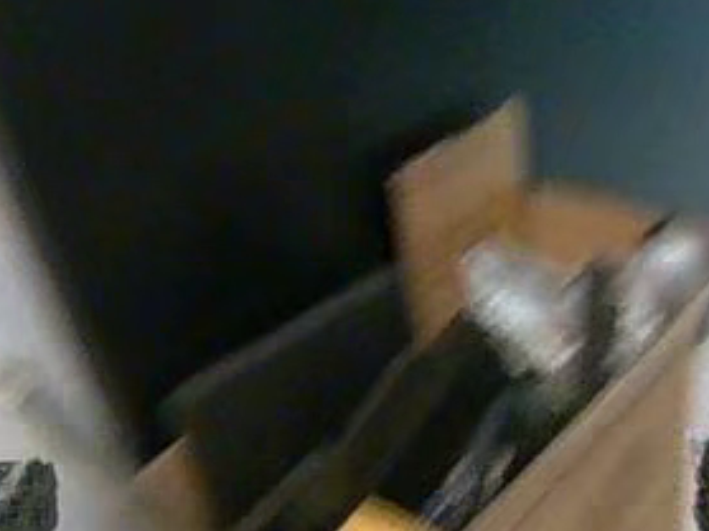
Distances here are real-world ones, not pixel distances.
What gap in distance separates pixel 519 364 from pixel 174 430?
27.5 centimetres

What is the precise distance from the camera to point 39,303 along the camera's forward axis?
2.508 feet

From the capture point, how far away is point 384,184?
0.822 metres

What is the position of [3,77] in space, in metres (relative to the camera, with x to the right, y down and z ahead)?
(-0.192, -0.102, 0.572)

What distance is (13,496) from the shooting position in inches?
3.57

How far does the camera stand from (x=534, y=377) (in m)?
0.816

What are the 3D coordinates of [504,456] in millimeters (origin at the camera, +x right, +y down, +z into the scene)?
(113, 145, 791)

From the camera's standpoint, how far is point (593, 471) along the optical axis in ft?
2.564

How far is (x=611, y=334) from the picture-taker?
2.436 ft

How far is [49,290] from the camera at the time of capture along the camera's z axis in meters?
0.645

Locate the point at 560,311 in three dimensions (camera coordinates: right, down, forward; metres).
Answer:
(0.158, 0.037, 0.825)

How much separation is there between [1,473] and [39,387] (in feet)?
2.286

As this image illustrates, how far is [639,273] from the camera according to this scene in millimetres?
782

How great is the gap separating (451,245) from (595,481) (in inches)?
8.74

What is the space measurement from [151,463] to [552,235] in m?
0.418

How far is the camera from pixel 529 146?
3.121ft
